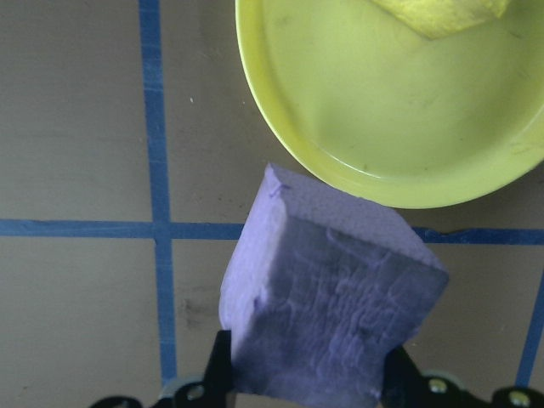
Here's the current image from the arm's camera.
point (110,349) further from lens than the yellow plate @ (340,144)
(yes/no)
Yes.
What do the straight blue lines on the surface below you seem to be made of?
Blue adhesive tape
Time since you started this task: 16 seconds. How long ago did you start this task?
16 seconds ago
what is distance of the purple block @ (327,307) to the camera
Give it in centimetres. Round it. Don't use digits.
Twelve centimetres.
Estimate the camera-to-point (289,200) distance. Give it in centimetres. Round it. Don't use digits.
Twelve centimetres.
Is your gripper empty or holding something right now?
Your gripper is holding a purple block.
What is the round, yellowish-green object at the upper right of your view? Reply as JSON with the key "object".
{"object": "plate"}
